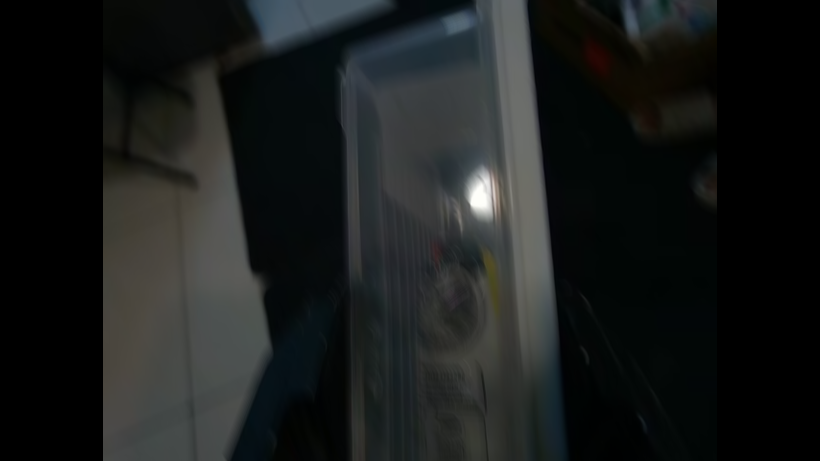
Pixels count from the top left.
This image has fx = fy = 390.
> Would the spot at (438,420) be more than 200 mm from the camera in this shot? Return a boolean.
false
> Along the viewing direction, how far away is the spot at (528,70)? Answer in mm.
85 mm
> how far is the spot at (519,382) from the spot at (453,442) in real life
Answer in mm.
35 mm
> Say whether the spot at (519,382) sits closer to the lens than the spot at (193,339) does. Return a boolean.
true
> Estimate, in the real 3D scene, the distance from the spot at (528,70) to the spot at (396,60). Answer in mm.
56 mm
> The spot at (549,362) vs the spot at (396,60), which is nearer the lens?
the spot at (549,362)
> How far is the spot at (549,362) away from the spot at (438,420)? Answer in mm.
42 mm
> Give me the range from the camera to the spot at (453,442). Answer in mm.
95 mm
